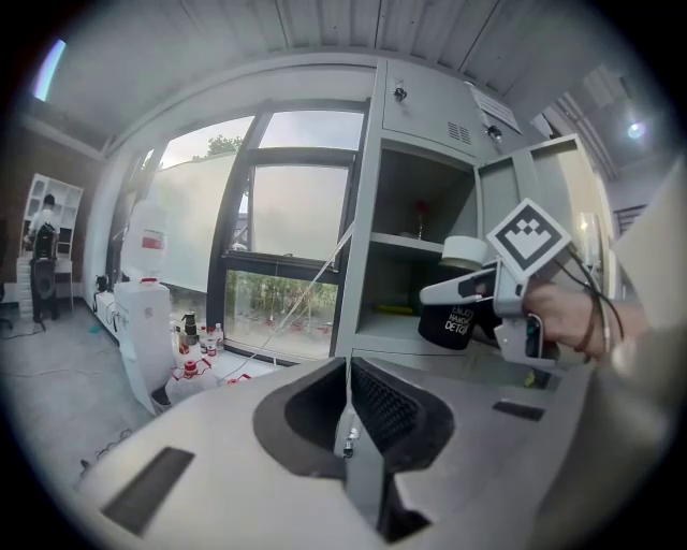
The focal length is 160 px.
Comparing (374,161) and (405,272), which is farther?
(405,272)

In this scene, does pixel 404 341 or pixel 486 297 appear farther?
pixel 404 341

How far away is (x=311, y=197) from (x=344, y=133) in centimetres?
59.1

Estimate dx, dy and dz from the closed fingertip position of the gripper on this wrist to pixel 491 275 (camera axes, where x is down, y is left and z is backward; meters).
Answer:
(-0.054, -0.146, -0.029)

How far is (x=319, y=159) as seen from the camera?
1.032 metres

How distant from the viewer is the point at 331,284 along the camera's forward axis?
1.008 metres

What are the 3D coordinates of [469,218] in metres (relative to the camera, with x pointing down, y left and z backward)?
(-0.151, -0.323, -0.351)

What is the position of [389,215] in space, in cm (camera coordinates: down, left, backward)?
(-27.0, -19.1, -68.1)

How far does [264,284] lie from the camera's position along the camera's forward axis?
105.8 centimetres

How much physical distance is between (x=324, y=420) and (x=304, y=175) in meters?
1.320

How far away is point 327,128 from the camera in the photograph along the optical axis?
3.337 feet

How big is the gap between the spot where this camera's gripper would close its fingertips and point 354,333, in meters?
0.190

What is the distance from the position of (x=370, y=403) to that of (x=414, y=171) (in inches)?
19.93

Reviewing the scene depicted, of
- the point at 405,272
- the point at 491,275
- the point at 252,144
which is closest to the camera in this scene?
the point at 491,275

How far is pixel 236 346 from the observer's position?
3.299 ft

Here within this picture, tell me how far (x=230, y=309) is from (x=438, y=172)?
4.720 ft

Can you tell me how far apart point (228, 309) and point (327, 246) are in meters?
0.905

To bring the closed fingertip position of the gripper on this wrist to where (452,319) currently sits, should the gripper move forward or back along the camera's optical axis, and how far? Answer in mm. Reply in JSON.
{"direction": "forward", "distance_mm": 79}

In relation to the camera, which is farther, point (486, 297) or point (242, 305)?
point (242, 305)

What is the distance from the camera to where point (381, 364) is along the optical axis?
90 millimetres

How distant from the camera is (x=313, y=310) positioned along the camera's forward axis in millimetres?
1076

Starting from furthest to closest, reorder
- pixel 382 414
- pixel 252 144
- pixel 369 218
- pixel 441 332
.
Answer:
pixel 252 144, pixel 369 218, pixel 441 332, pixel 382 414

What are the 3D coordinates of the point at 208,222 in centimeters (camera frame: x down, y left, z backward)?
(-43.0, 110.7, -104.1)

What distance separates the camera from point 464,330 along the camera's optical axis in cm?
18.4

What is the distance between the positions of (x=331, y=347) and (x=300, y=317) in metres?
0.299

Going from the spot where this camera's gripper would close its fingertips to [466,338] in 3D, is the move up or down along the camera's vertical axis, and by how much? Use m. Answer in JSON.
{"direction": "down", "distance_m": 0.034}

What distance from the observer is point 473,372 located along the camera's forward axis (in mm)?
289
